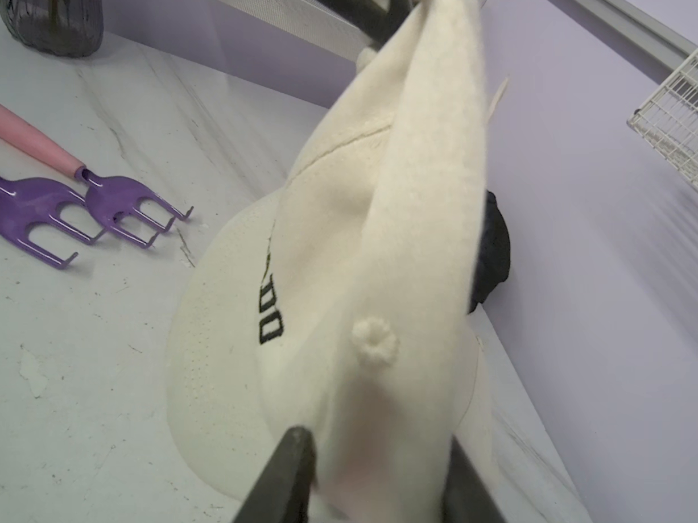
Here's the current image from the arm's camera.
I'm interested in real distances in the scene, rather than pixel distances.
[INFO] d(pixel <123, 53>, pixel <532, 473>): 29.7 inches
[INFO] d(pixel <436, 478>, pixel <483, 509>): 0.4 inches
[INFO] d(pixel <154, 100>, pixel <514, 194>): 21.9 inches
